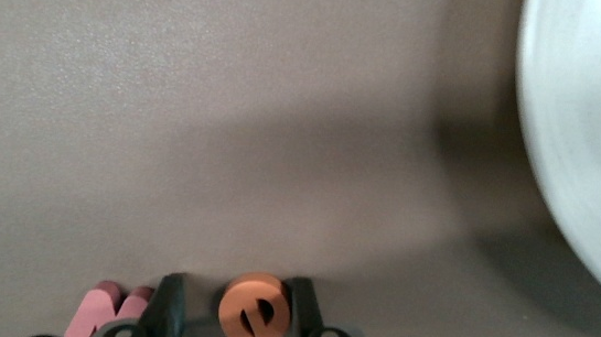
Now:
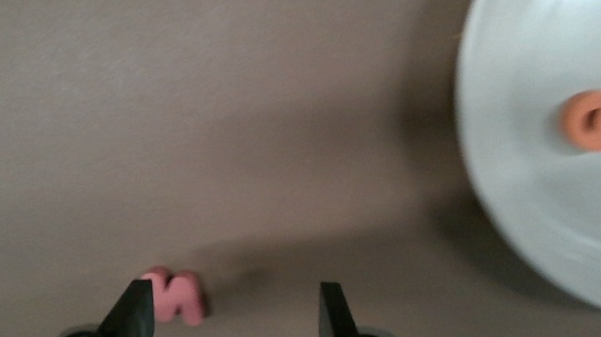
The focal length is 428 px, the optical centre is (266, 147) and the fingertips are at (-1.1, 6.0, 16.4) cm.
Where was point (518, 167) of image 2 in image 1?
[596, 182]
